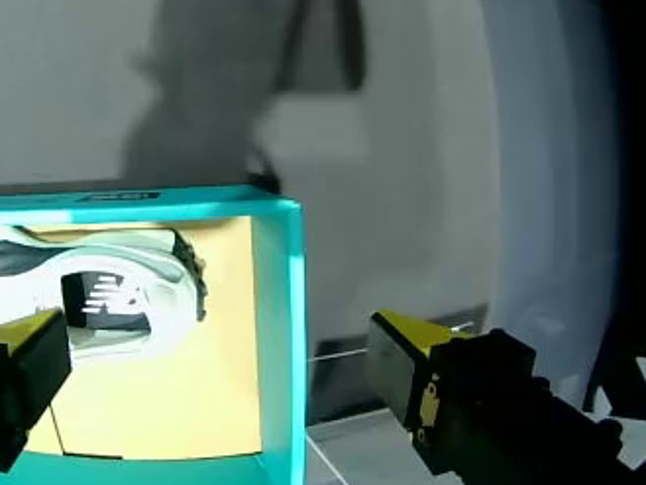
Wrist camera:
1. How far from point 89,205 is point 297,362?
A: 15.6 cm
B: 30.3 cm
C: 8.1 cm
A
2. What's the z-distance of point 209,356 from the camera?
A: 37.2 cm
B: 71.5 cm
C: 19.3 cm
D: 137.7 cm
A
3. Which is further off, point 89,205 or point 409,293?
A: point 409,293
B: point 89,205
A
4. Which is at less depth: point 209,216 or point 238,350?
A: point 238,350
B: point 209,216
B
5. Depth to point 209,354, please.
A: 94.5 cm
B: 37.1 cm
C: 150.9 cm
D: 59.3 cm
B
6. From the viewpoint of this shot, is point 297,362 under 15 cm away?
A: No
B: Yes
A
